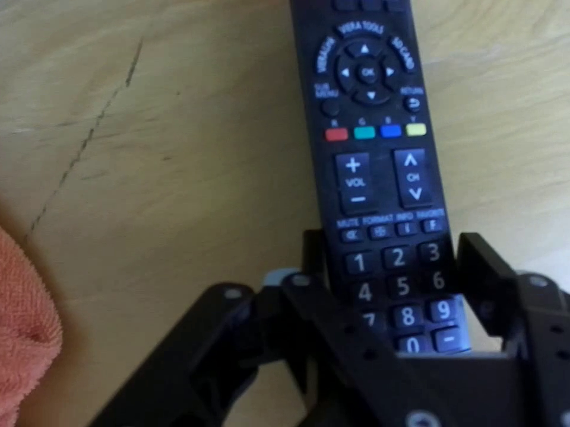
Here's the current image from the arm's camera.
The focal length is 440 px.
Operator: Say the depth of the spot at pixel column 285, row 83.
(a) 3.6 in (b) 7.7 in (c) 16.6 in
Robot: b
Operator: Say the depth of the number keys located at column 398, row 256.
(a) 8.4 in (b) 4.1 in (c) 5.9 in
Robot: c
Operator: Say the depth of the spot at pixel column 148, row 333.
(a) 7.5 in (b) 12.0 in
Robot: a
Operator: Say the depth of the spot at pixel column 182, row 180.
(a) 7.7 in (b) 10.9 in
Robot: a
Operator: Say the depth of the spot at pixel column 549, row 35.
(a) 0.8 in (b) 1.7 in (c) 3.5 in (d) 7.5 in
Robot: d
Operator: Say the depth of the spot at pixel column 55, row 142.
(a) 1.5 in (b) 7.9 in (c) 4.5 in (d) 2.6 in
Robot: b
